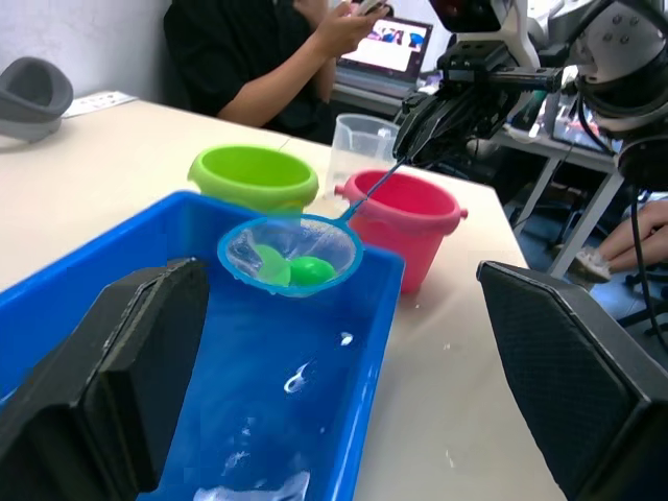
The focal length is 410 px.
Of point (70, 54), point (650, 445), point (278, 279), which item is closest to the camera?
point (650, 445)

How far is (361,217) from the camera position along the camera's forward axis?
15.25 inches

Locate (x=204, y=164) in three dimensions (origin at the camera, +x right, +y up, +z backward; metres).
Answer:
(-0.118, 0.081, -0.391)

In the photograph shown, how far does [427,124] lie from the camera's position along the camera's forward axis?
257mm

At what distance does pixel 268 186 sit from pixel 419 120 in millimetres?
234

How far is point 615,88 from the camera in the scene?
1.017 feet

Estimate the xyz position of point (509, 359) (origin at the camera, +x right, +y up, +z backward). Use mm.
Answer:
(39, -24, -88)

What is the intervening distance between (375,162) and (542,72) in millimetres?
294

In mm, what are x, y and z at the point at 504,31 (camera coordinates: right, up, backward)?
(113, 140, -261)

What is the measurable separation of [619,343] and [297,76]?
94.3 cm

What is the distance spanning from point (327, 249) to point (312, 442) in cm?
12.1

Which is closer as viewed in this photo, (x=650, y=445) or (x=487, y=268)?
(x=650, y=445)

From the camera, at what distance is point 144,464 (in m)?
0.066

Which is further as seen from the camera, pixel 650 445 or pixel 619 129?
pixel 619 129

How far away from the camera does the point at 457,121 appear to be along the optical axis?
26.1 cm

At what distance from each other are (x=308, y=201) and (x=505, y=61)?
201mm

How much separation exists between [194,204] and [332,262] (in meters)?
0.183

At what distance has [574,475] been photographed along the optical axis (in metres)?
0.067

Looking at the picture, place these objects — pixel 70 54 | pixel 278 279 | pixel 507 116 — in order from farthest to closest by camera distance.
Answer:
pixel 70 54
pixel 507 116
pixel 278 279

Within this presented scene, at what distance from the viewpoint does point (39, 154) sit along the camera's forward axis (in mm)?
571

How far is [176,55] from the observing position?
2.935 feet

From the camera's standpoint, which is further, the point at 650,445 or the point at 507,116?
the point at 507,116

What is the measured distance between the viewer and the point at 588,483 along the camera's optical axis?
6.4cm
